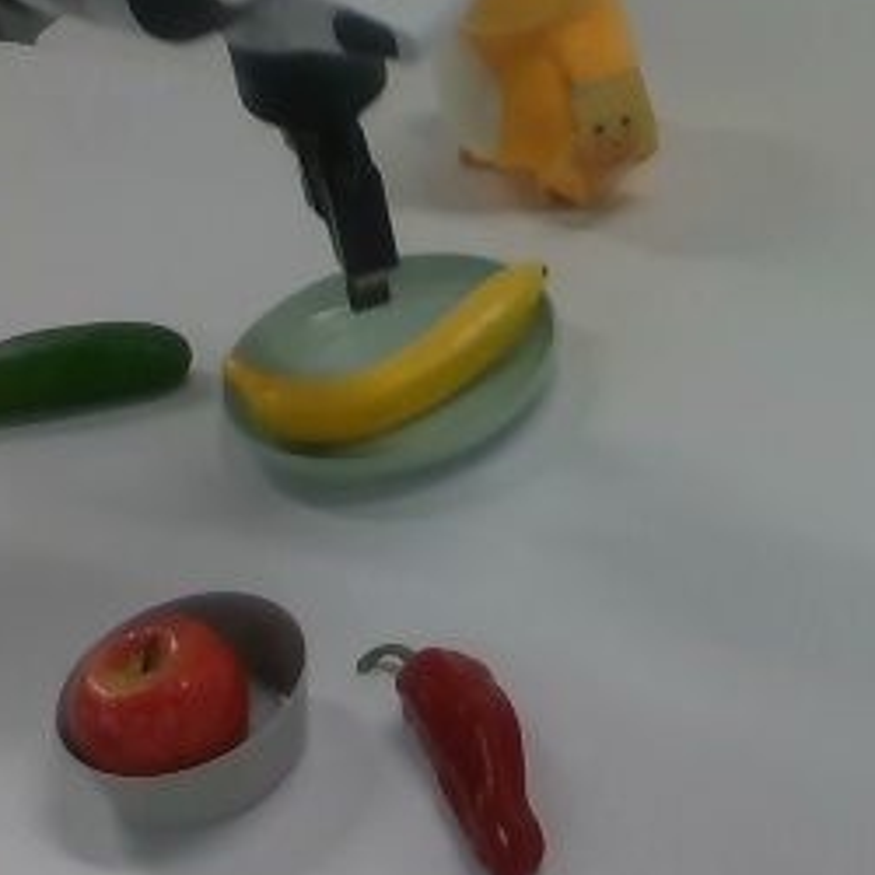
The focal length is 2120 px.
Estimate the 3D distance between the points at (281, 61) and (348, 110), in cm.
4.4
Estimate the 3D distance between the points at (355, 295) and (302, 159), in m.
0.080
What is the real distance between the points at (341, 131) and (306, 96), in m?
0.029
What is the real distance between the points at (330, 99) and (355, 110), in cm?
1.6
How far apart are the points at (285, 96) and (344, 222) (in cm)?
6.8
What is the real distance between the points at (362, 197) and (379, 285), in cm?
7.2
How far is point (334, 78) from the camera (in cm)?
103.1
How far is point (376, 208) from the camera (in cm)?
104.8
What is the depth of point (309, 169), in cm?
107.6
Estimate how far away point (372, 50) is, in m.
0.991
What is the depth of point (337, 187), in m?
1.036
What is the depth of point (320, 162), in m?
1.058
